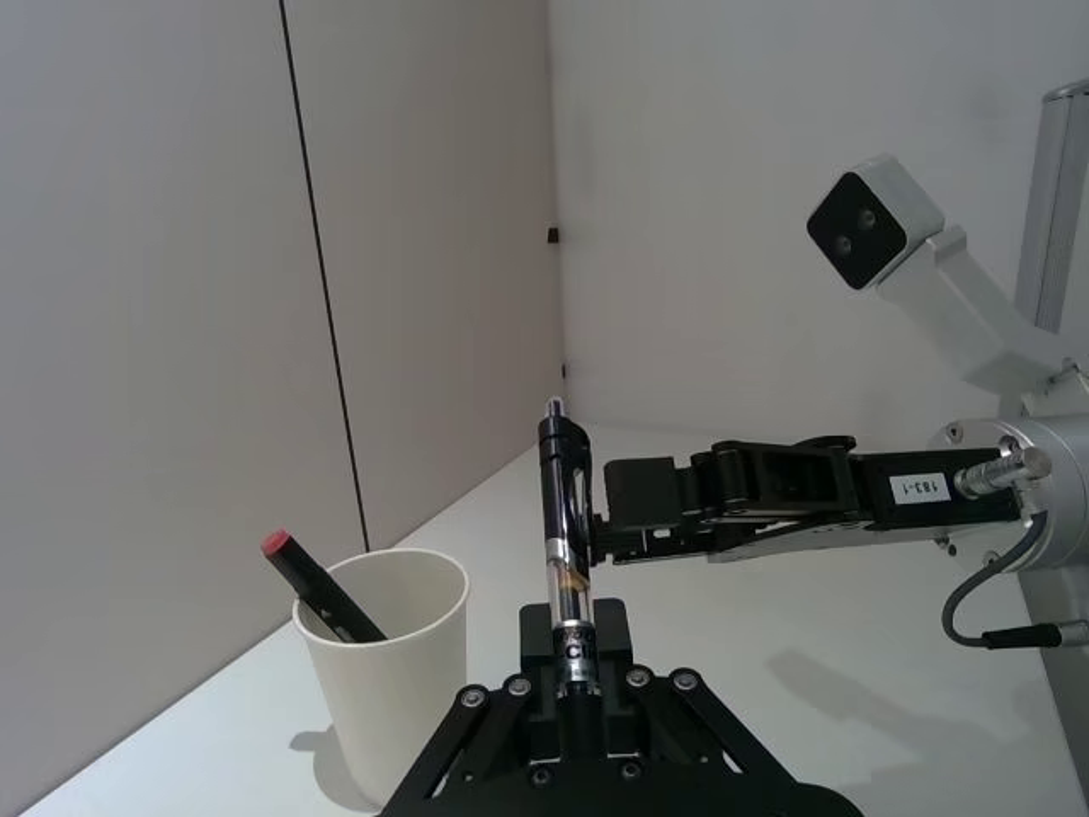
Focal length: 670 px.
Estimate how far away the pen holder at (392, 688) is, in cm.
31.9
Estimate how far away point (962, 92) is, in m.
0.612
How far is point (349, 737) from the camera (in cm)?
33.7
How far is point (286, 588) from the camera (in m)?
0.512
